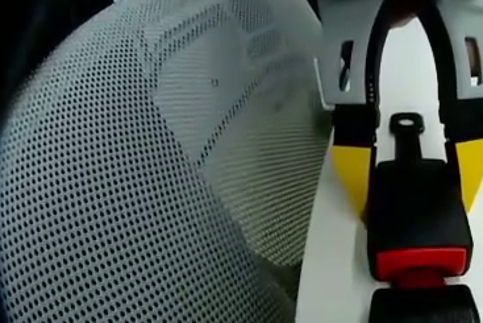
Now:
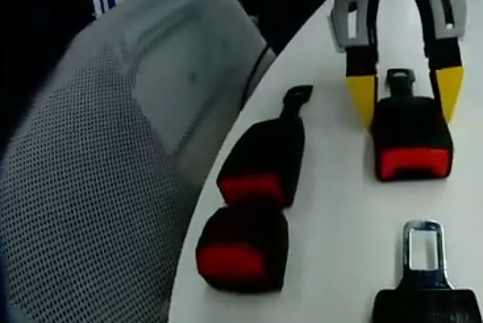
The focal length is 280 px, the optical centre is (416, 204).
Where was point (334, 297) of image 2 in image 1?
out of view
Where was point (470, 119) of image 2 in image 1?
out of view
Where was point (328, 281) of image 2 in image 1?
out of view
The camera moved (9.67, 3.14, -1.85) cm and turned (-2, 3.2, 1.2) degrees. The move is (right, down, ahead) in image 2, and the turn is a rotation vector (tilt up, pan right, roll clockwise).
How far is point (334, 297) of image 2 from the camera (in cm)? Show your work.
Match in image 1: out of view, so can't triangulate
Depth by eye: about 14.2 cm
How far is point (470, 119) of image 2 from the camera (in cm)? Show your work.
Match in image 1: out of view, so can't triangulate
Depth by eye: about 23.9 cm
